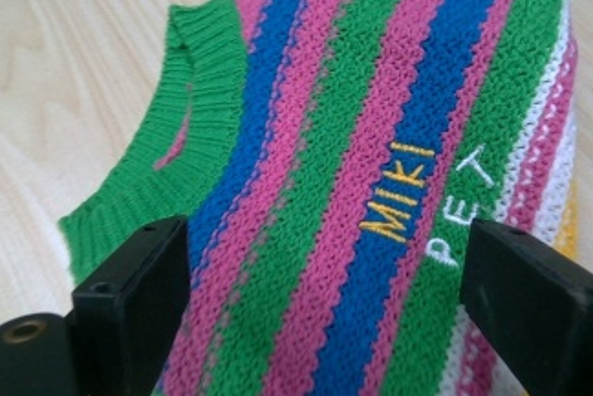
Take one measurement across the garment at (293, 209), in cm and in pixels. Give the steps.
Real size ≈ 14.6 cm
Edge pixels: (77, 209), (573, 209)
Apparent size = 573 − 77 = 496 px
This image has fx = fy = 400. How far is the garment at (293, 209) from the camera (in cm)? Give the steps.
Depth = focal length × real size / apparent size = 400 × 14.6 / 496 = 11.8 cm
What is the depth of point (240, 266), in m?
0.12
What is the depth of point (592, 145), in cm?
13.7
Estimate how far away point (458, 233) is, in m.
0.12
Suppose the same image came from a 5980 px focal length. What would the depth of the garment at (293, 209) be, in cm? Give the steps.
Depth = focal length × real size / apparent size = 5980 × 14.6 / 496 = 176.0 cm
